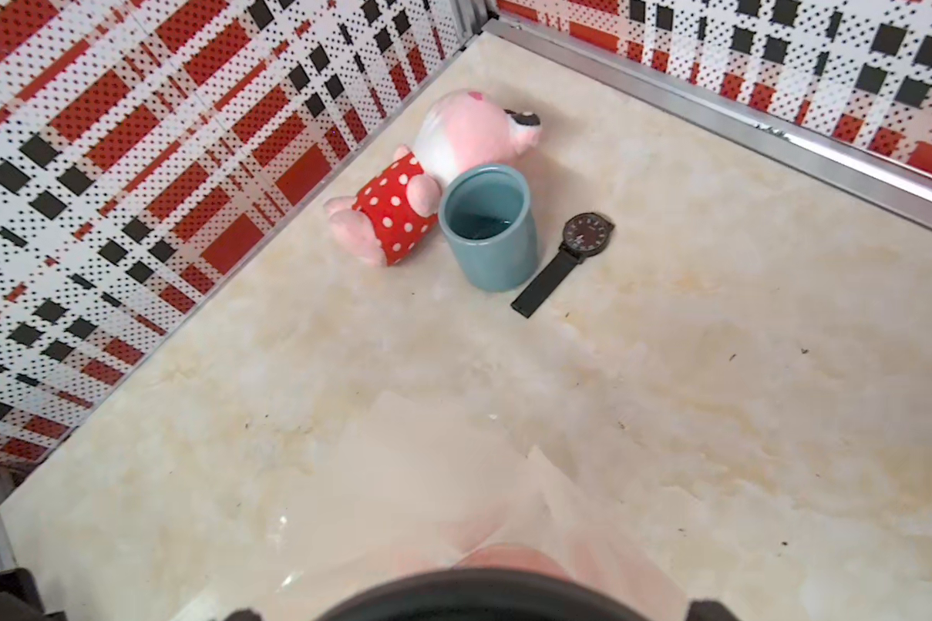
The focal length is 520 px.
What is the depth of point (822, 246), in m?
0.40
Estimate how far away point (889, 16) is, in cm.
37.5
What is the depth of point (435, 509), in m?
0.40
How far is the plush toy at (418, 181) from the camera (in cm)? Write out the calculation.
Physical span ≈ 17.7 cm
Edges: (343, 246), (503, 109)
Span in the image = √((503 − 343)² + (246 − 109)²) = 211 px
Distance from the camera = focal length × physical span / span in the image = 520 × 17.7 / 211 = 43.6 cm
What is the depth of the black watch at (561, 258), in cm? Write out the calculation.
Physical span ≈ 11.2 cm
Edges: (512, 308), (604, 216)
Span in the image = √((604 − 512)² + (308 − 216)²) = 130 px
Distance from the camera = focal length × physical span / span in the image = 520 × 11.2 / 130 = 44.8 cm
